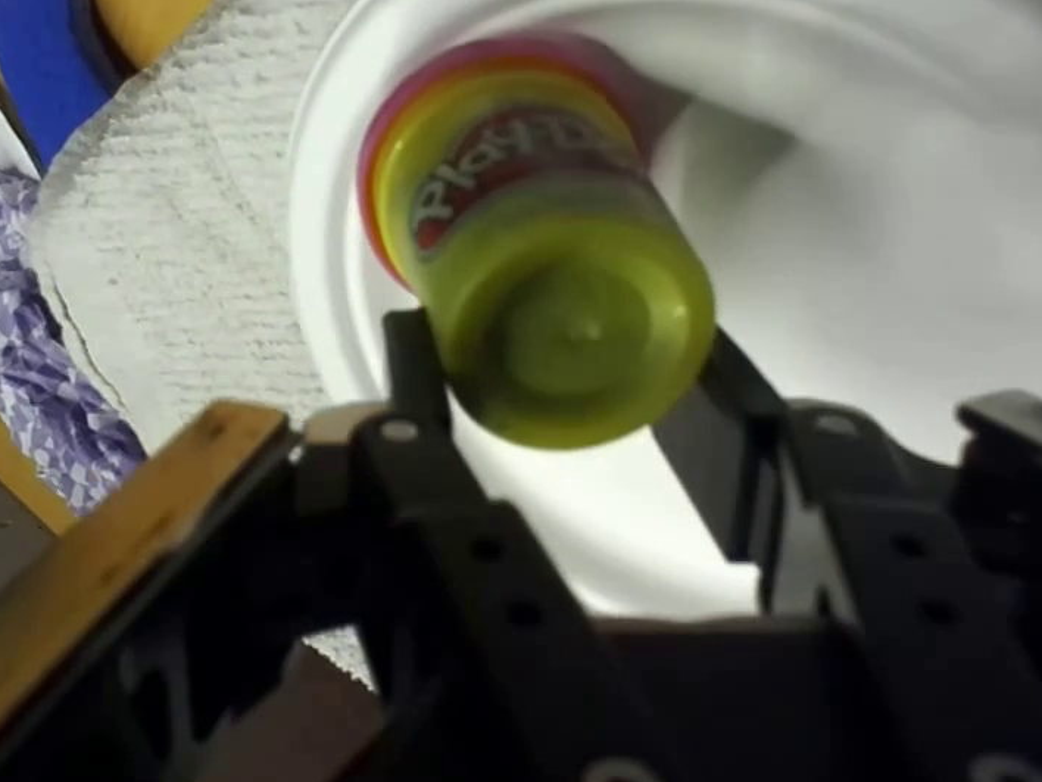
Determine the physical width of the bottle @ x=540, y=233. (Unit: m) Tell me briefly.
About 0.035 metres.

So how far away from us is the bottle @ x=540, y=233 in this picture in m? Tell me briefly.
Looks like 0.137 metres.

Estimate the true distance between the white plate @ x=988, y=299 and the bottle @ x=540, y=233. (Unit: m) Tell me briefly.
They're about 0.081 metres apart.

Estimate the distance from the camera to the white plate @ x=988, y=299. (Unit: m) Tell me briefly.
0.168 metres from the camera.

